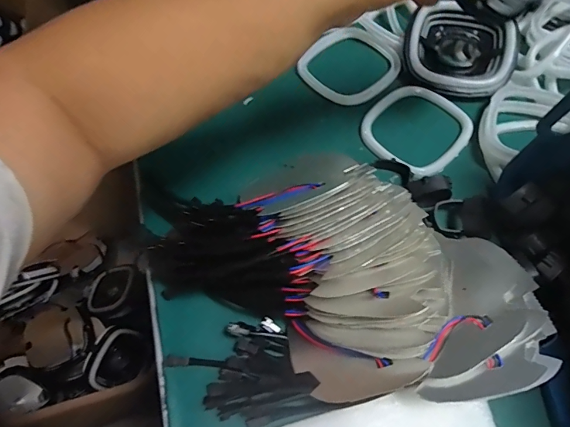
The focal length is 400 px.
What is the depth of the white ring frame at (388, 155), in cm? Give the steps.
Opposite edges: (371, 107), (460, 152)
Physical span ≈ 12.2 cm
Apparent span = sqrt((460 - 371)^2 + (152 - 107)^2) = 100 px
Depth = focal length * physical span / apparent span = 400 * 12.2 / 100 = 48.8 cm
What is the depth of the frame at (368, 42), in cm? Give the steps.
Opposite edges: (320, 95), (378, 39)
Physical span ≈ 10.9 cm
Apparent span = sqrt((378 - 320)^2 + (95 - 39)^2) = 81 px
Depth = focal length * physical span / apparent span = 400 * 10.9 / 81 = 53.8 cm
